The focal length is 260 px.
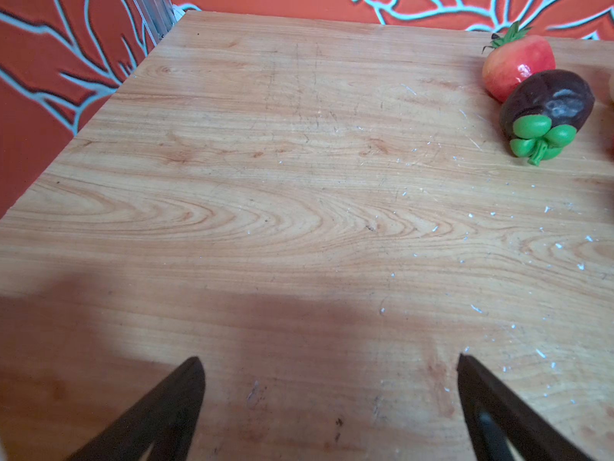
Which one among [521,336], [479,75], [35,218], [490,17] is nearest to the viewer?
[521,336]

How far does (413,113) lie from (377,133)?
2.05 inches

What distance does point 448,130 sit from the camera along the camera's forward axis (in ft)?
0.803

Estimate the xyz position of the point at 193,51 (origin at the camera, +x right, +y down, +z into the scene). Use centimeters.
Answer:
(-14.5, -21.6, 33.9)

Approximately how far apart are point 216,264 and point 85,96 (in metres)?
0.303

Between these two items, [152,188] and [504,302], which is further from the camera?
[152,188]

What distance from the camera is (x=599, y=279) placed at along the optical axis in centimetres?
16.3

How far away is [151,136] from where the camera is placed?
26.0 centimetres

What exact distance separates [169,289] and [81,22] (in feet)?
1.117

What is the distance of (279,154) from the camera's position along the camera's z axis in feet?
0.787

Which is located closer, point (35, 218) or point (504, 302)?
point (504, 302)

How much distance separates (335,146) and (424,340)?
0.169m

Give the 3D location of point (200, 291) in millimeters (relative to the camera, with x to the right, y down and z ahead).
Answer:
(-70, 37, 181)

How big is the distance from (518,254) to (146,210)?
0.286m

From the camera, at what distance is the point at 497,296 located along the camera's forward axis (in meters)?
0.164

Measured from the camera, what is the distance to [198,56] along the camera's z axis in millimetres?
332

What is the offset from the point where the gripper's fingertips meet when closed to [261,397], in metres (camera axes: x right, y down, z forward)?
(-0.032, 0.038, 0.052)

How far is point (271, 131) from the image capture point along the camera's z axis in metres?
0.257

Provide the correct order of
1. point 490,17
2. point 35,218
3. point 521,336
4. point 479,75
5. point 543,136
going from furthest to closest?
point 490,17 > point 479,75 > point 35,218 > point 543,136 > point 521,336

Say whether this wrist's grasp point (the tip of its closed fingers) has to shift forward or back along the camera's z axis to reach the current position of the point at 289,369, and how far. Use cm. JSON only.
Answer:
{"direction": "forward", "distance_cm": 5.8}

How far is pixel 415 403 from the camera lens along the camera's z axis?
0.140 metres

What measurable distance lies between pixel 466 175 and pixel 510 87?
0.372 ft

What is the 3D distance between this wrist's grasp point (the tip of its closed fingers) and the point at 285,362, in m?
0.067

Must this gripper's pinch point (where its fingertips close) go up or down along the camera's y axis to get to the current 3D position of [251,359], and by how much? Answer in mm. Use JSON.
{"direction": "down", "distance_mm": 23}

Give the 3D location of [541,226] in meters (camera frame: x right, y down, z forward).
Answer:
(0.184, -0.003, 0.187)

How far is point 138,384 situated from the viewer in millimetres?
156

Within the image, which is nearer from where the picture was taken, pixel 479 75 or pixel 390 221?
pixel 390 221
